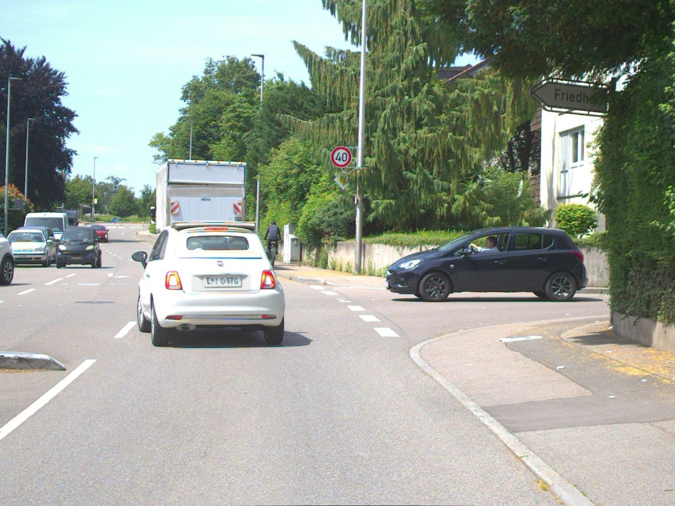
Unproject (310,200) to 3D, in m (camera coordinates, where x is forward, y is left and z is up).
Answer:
(54.00, 1.01, 1.93)

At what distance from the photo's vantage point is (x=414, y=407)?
11856mm

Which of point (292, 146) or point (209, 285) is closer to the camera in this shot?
point (209, 285)

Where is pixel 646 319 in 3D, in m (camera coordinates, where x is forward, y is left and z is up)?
(15.70, -3.36, -0.72)

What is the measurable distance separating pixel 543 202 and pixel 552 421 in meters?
37.1

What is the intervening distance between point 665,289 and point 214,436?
6556mm

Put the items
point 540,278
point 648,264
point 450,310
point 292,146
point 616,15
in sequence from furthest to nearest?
point 292,146
point 540,278
point 450,310
point 648,264
point 616,15

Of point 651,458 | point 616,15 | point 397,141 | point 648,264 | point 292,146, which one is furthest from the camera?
point 292,146

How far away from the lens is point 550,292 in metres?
30.0

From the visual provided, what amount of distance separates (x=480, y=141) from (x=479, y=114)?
0.76 meters

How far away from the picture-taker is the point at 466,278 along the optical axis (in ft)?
93.2

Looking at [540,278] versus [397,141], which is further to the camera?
[397,141]

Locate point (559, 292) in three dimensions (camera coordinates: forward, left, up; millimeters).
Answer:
(28567, -4384, -772)

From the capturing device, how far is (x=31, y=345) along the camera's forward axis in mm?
17745

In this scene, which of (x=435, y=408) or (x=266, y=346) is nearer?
(x=435, y=408)

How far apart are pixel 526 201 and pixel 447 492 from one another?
3415 cm

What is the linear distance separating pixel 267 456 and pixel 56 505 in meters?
1.90

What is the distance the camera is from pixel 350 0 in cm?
4606

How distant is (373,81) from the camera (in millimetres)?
45426

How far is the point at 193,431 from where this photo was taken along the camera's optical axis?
34.7 ft

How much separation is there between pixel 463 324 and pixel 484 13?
8.12 m

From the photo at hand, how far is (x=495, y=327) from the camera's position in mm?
20904

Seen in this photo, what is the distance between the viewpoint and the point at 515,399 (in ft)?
39.8
